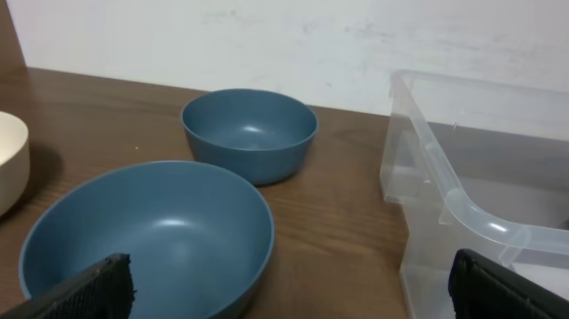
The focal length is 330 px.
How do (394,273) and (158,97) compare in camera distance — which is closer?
(394,273)

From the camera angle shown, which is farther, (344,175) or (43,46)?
(43,46)

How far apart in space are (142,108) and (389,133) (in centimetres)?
38.1

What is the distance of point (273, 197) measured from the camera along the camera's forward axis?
14.97 inches

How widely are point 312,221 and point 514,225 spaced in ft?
0.672

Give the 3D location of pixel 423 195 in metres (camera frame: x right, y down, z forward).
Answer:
(0.106, 0.027, 0.253)

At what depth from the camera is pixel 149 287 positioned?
10.38 inches

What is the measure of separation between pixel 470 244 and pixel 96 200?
27.3 centimetres

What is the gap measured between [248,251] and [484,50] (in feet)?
1.631

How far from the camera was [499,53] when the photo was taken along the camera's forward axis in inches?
20.72

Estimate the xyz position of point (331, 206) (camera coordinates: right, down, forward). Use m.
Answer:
(0.053, 0.053, 0.377)

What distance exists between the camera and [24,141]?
304 millimetres

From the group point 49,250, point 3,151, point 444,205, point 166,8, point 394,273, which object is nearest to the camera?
point 444,205

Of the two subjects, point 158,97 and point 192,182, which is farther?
point 158,97

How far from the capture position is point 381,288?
0.292 m

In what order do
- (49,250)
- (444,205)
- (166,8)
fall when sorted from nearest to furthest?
(444,205) → (49,250) → (166,8)

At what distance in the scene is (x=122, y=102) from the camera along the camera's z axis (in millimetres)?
538

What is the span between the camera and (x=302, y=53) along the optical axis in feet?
1.831

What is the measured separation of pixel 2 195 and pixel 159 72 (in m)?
0.367

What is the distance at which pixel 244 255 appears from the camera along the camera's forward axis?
0.283 m

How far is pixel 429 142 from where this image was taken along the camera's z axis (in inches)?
9.79

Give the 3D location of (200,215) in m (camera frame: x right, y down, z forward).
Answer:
(-0.078, 0.053, 0.313)

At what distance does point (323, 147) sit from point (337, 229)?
0.165 m
